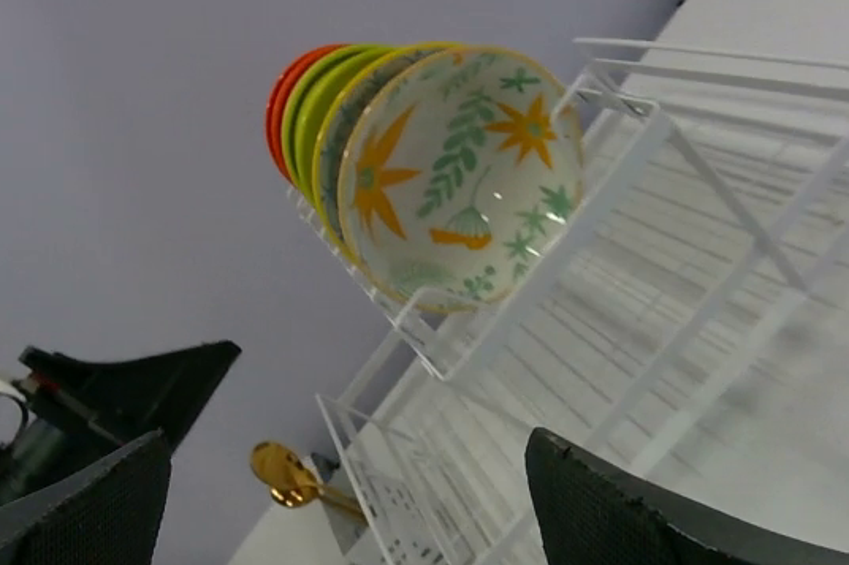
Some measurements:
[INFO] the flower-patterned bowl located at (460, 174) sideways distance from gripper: Right by 5 centimetres
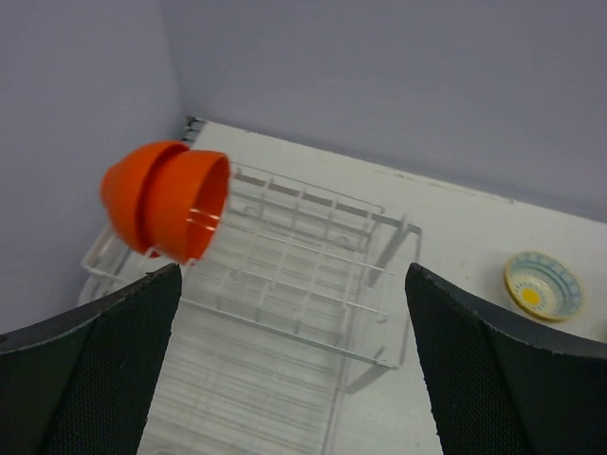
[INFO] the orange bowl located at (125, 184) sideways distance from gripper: Left by 14 centimetres
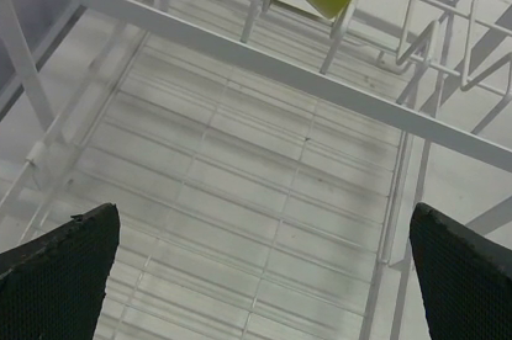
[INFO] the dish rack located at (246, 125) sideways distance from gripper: Left by 3 centimetres
